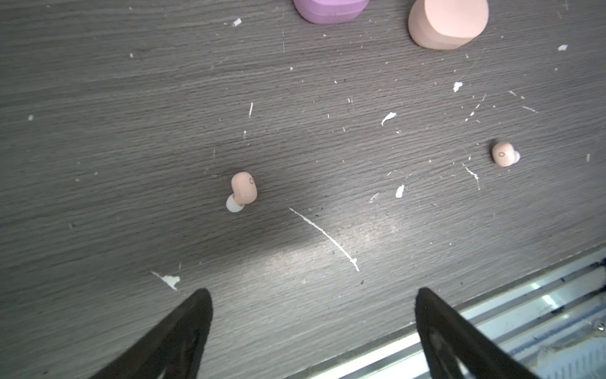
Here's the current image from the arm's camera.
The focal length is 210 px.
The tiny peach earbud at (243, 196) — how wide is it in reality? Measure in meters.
0.016 m
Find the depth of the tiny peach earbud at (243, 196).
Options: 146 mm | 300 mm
146 mm
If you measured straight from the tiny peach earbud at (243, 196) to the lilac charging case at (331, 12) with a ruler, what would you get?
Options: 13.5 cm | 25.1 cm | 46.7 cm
13.5 cm
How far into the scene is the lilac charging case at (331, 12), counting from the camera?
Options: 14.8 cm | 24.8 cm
14.8 cm
